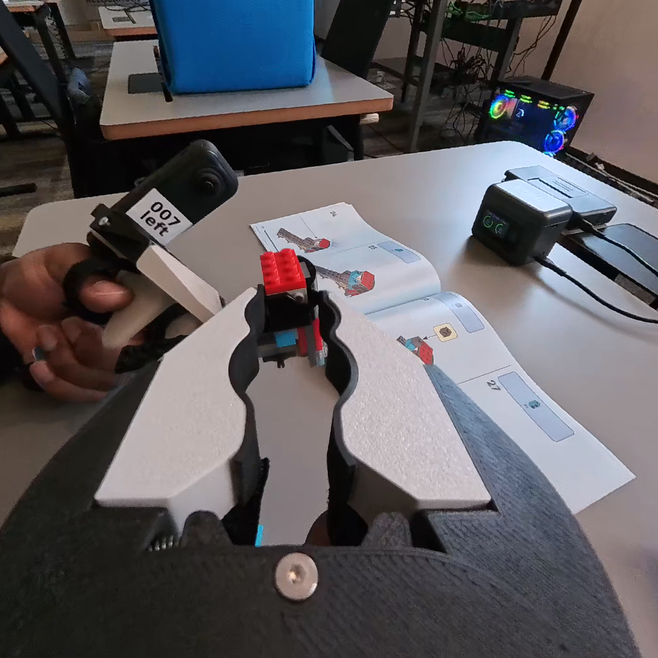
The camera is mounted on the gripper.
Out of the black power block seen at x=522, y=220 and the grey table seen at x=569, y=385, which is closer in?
The grey table.
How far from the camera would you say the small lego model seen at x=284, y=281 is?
14.2 cm.
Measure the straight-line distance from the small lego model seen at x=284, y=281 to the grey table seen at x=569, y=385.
25.8 cm.
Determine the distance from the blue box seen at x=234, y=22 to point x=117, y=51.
86.0 cm.
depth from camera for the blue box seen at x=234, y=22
88.5 cm.
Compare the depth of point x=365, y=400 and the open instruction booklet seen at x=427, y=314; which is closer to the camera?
Point x=365, y=400.
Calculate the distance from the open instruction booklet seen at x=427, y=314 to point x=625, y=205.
38.5 cm.
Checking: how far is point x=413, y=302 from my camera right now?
33.5 cm.
